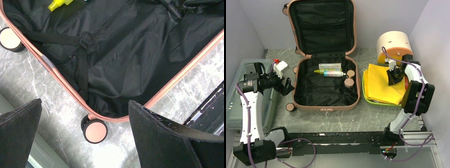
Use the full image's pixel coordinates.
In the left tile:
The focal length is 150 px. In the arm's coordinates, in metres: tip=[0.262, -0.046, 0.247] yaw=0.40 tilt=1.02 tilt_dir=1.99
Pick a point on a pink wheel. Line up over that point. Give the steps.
Pink wheel: pixel (95, 130)
Where the gripper would land: (89, 103)
Offset right in the image ≈ 0.012 m
Offset up in the image ≈ -0.056 m
Image right, in the arm's axes = (cos(yaw), sin(yaw)) = (cos(0.40), sin(0.40)) = (0.921, 0.389)
Image up, in the arm's axes = (-sin(yaw), cos(yaw)) = (-0.389, 0.921)
Move = offset right × image right + offset up × image up = 0.012 × (0.921, 0.389) + (-0.056) × (-0.389, 0.921) = (0.033, -0.047) m
Goal = tip + move = (0.262, -0.046) + (0.033, -0.047) = (0.295, -0.093) m
Distance to move = √(0.033² + (-0.047)²) = 0.057 m
Lined up before moving (within 0.02 m)? 0.057 ≥ 0.02, so no
